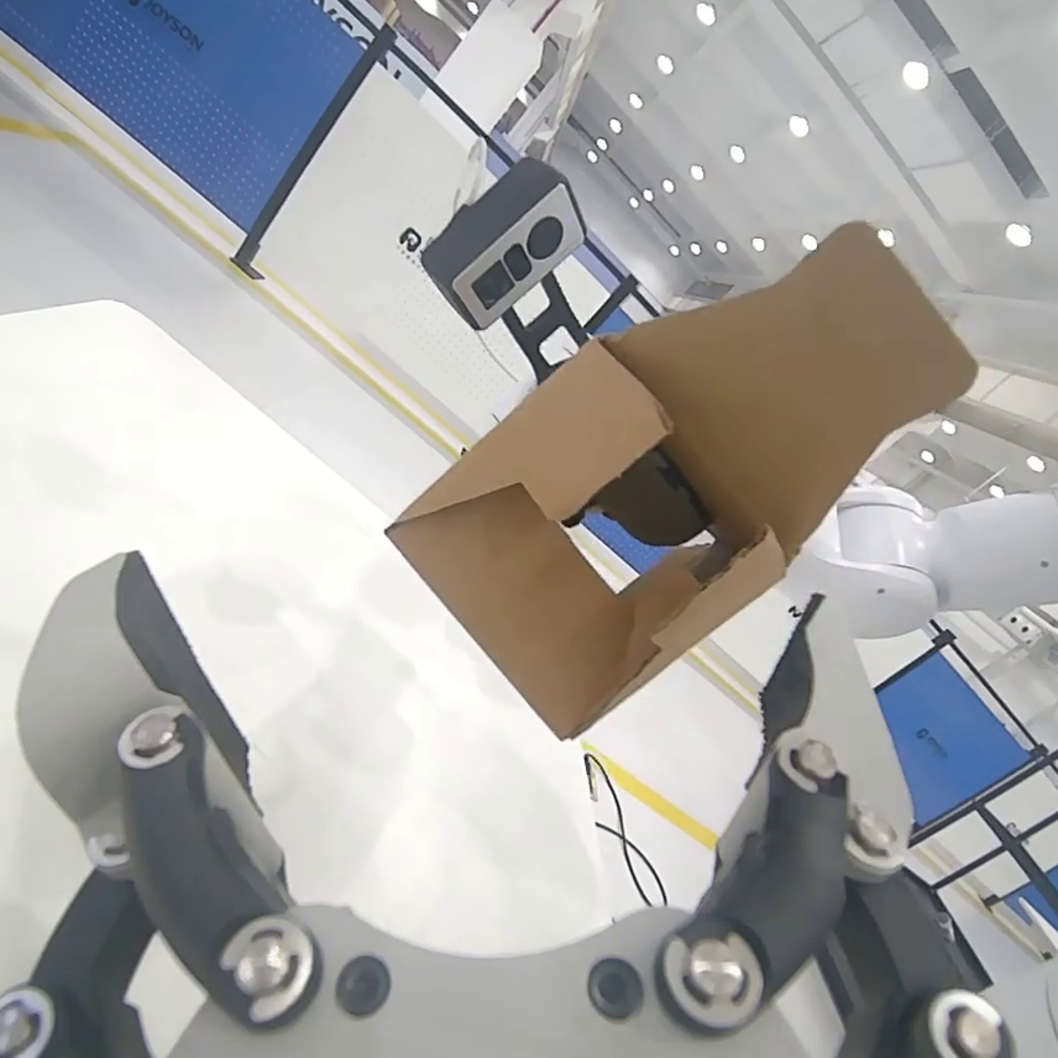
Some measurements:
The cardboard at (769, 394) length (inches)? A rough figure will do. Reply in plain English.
The overall length of the cardboard at (769, 394) works out to 5 in.
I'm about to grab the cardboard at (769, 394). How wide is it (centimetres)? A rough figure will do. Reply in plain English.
Side to side, the width of the cardboard at (769, 394) is about 8 cm.
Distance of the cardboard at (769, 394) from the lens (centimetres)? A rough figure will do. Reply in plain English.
Along the camera's viewing axis, the cardboard at (769, 394) is 13 cm out.
